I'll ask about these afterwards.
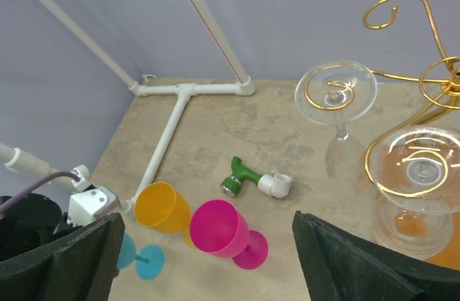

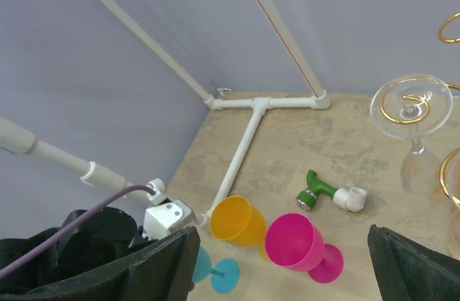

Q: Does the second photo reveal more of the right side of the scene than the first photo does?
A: no
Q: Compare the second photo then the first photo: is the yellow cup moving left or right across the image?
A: left
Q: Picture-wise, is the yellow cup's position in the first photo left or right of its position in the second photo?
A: left
